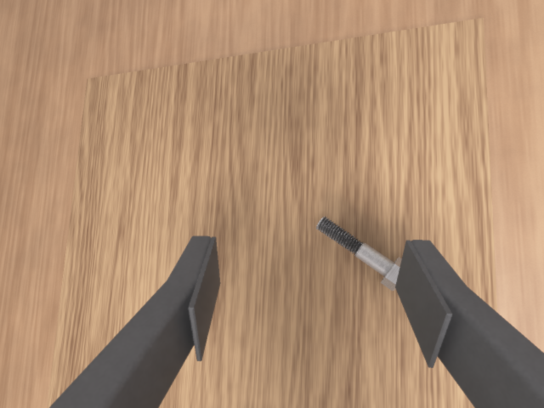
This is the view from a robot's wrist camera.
- Is it the case that the spot at (95, 235) lies farther from the camera than the spot at (478, 132)? Answer in JSON.
- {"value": true}
- Along the viewing direction, how far away is the bolt seen at (362, 252)? Measure in centimeters. A rough figure will do. Answer in JSON.
- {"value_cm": 23}
- distance camera the spot at (390, 78)
Measure in centimeters. A rough figure will do. Answer in JSON.
- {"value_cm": 26}
- I need to know if the spot at (344, 370) is closer than 50 cm to the camera. Answer in JSON.
- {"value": true}
